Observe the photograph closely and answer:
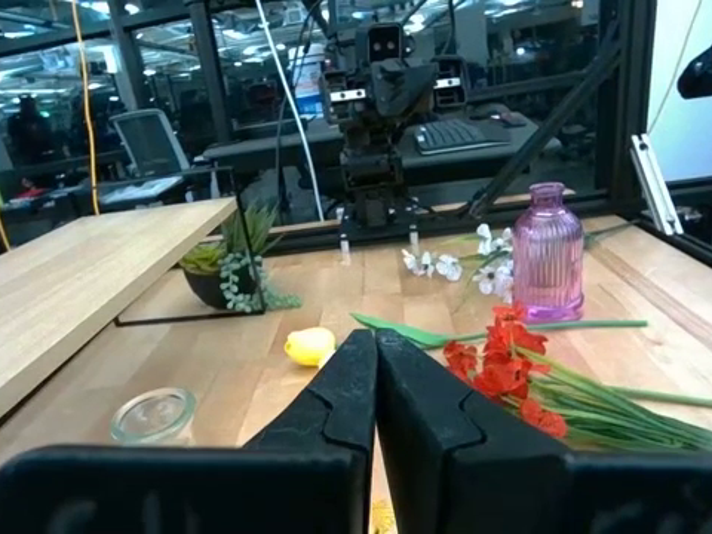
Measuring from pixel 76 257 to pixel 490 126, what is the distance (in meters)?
1.074

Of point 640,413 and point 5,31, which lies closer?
point 640,413

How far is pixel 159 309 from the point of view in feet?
2.081

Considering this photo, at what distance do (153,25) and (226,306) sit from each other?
10.816 feet

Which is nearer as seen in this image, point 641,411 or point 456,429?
point 456,429

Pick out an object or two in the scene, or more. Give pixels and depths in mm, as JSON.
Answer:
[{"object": "vase", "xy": [548, 254], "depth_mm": 454}, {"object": "red spray", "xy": [508, 356], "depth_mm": 366}]

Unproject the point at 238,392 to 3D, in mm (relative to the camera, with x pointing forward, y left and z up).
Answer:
(432, 109, -115)

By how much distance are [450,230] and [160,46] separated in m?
3.192

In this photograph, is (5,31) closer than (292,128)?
No

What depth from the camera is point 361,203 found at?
29.50 inches

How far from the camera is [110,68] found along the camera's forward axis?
10.499 feet

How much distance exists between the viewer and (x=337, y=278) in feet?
2.171

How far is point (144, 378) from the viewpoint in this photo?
47.2 centimetres

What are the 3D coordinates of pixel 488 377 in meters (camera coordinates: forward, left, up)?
(0.345, -0.092, -0.078)

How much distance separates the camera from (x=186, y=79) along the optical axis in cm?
324.8

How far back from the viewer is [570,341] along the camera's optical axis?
1.459 ft

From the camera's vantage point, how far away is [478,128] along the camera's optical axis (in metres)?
1.229

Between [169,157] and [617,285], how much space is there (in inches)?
111.35
